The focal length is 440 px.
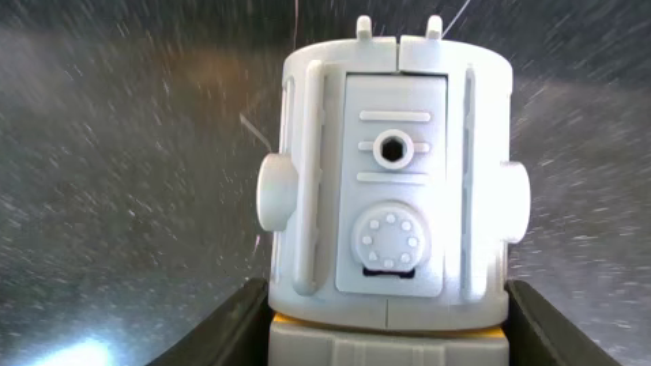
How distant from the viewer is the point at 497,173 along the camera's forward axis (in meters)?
0.079

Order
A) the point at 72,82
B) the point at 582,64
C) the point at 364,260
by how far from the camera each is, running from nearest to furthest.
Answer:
the point at 364,260
the point at 582,64
the point at 72,82

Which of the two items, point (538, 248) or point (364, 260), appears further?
point (538, 248)

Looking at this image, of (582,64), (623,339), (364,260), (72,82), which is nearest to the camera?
(364,260)

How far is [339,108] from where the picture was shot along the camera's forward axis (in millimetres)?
83

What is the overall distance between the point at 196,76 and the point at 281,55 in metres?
0.046

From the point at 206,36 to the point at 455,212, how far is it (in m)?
0.203

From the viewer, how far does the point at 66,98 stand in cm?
24.2

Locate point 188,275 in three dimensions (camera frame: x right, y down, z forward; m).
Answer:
(-0.065, 0.044, 0.217)

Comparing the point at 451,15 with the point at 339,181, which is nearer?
the point at 339,181

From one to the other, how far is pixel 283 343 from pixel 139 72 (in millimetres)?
205

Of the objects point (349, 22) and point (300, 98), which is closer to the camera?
point (300, 98)

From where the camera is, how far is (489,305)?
0.253 ft

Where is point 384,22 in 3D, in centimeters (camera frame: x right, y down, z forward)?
(3.2, -8.6, 23.3)

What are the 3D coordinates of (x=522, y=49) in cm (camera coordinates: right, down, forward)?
(10.3, -7.0, 22.3)

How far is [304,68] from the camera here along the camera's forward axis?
3.41 inches

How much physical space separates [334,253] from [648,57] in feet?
0.752

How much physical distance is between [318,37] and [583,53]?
0.140 meters

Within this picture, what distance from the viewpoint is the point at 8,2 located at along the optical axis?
25.6 cm

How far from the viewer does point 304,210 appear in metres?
0.080

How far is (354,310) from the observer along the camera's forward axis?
77 millimetres

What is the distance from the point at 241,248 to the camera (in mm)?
217
